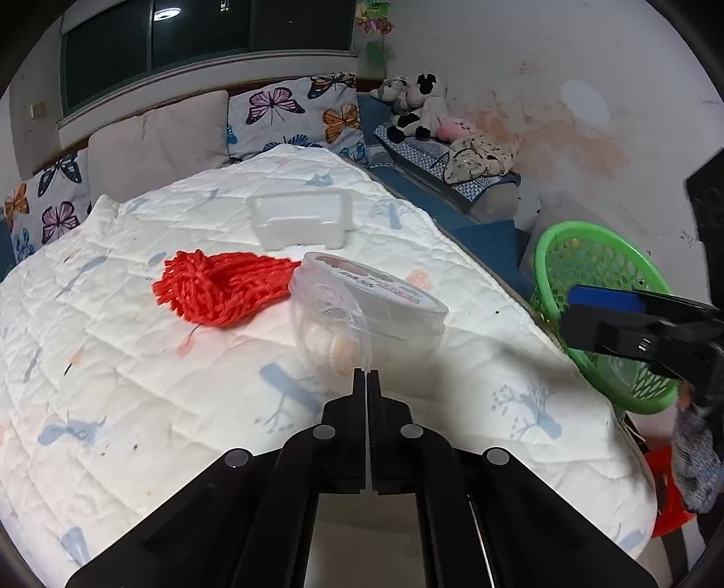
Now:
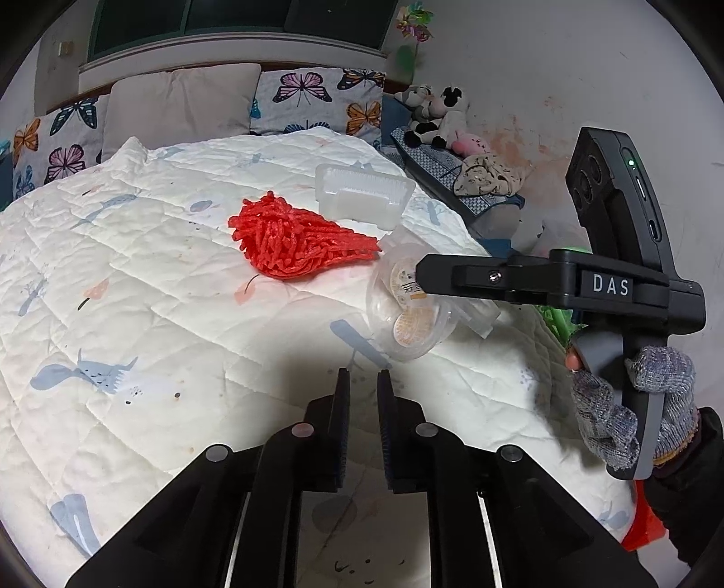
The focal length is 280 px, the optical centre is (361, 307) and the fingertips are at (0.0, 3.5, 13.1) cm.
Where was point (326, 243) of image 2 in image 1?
[251, 285]
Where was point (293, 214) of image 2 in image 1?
[203, 269]
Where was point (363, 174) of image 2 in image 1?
[295, 196]
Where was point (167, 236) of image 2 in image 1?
[127, 297]
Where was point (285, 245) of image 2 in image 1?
[202, 302]
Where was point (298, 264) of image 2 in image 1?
[223, 314]
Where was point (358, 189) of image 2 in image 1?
[288, 215]
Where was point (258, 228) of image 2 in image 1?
[176, 290]
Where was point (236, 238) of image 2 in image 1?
[163, 301]
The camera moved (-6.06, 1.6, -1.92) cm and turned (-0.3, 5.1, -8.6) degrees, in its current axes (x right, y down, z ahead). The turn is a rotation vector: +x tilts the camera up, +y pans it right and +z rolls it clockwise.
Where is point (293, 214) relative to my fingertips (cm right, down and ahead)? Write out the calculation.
In image 1: (203, 269)
Lens distortion: too large to triangulate
Depth by eye: about 15.3 cm
Right of the camera: about -3.9 cm
Down from the camera: about -5.5 cm
Offset = (right, down, depth) - fingertips = (-3.9, -5.5, 15.3) - (0.0, 3.5, 13.1) = (-3.9, -9.0, 2.2) cm
Between the fingers? no
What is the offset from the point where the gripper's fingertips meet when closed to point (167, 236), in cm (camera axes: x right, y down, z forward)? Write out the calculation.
In image 1: (127, 297)
Lens distortion: too large to triangulate
Depth by eye: about 18.6 cm
Right of the camera: about -16.1 cm
Down from the camera: about -5.9 cm
Offset = (right, down, depth) - fingertips = (-16.1, -5.9, 18.6) - (0.0, 3.5, 13.1) = (-16.1, -9.4, 5.5) cm
Between the fingers? no
